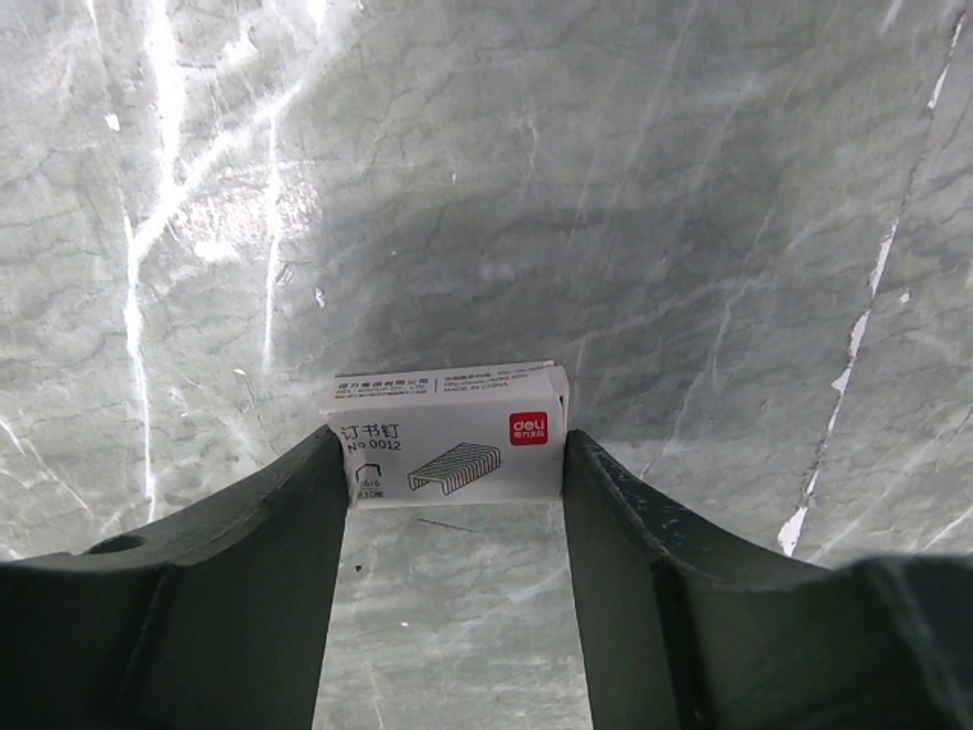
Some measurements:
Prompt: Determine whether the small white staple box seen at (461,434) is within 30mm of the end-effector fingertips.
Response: Yes.

